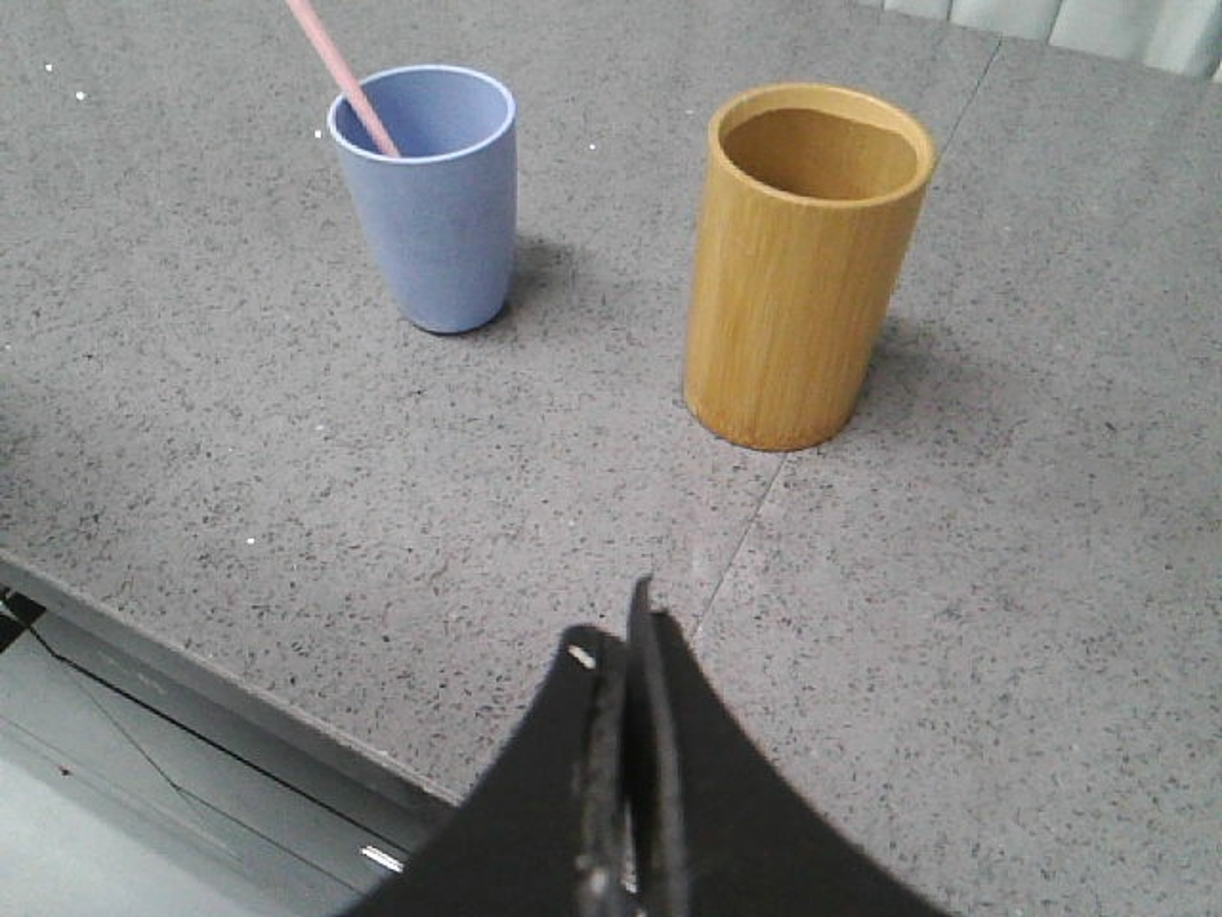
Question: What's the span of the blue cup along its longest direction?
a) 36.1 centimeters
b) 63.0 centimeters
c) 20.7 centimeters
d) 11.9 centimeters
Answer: d)

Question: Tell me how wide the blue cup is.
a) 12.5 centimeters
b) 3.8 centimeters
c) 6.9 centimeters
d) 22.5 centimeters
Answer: c)

